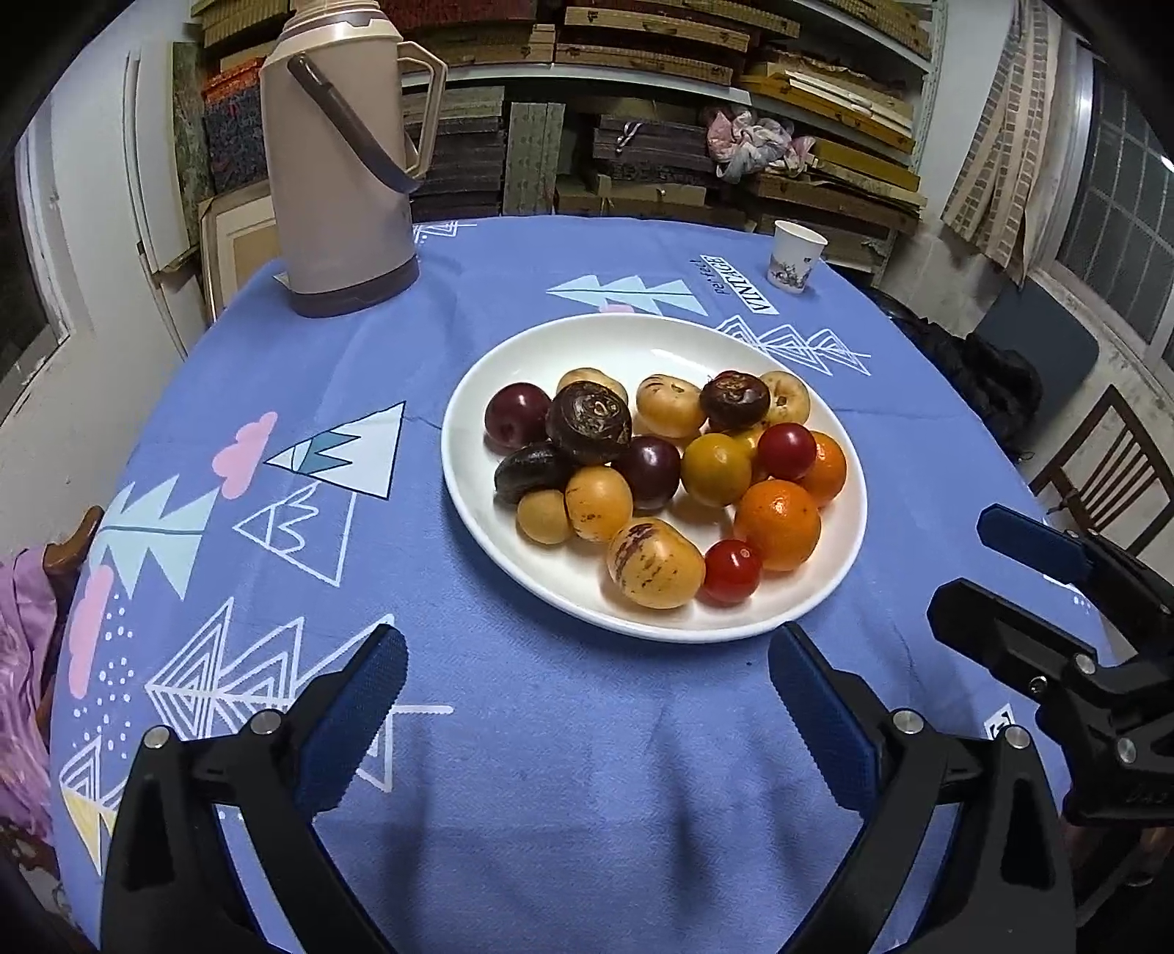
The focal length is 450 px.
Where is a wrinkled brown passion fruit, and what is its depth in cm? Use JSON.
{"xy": [588, 422], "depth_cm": 20.5}
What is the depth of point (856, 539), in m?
0.217
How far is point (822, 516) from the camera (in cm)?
25.4
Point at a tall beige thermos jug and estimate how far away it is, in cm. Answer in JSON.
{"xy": [340, 161], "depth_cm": 27.8}
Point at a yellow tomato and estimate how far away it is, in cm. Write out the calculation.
Location: (715, 470)
Edge pixels: (716, 433), (716, 508)
Size in pixels = 508 - 433 = 75 px
Physical size ≈ 3.9 cm
Distance = focal length * physical size / size in pixels = 450 * 3.9 / 75 = 23.4 cm
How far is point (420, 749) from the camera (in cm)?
16.7
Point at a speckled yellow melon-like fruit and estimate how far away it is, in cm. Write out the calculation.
Location: (656, 563)
Edge pixels: (616, 536), (693, 598)
Size in pixels = sqrt((693 - 616)^2 + (598 - 536)^2) = 99 px
Physical size ≈ 4.4 cm
Distance = focal length * physical size / size in pixels = 450 * 4.4 / 99 = 20.0 cm
